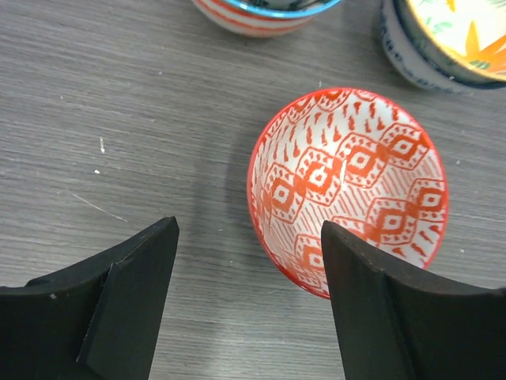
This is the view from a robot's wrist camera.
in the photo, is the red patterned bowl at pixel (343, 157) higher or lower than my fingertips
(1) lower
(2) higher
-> 2
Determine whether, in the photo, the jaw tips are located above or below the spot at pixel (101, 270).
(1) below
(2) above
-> 2
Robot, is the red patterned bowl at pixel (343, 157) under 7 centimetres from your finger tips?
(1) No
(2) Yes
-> 1
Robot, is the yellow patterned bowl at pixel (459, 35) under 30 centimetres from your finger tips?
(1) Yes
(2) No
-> 1
